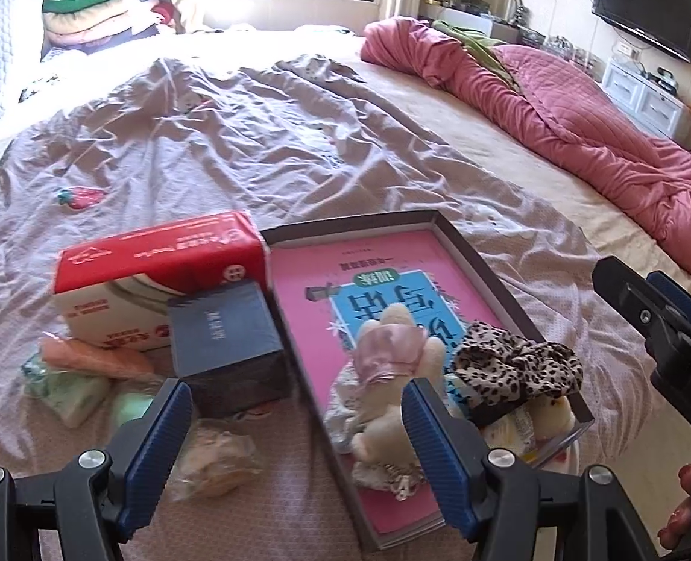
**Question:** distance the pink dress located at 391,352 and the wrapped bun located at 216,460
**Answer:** About 13.2 centimetres apart.

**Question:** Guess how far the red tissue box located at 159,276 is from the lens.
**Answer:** I'd estimate 25.3 centimetres.

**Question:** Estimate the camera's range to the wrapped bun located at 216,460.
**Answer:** 20.7 centimetres, roughly.

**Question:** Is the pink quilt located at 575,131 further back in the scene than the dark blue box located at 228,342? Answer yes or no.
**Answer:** yes

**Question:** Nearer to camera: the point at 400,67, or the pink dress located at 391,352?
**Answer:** The closer one is the pink dress located at 391,352.

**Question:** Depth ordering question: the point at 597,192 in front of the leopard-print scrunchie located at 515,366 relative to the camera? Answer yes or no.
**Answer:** no

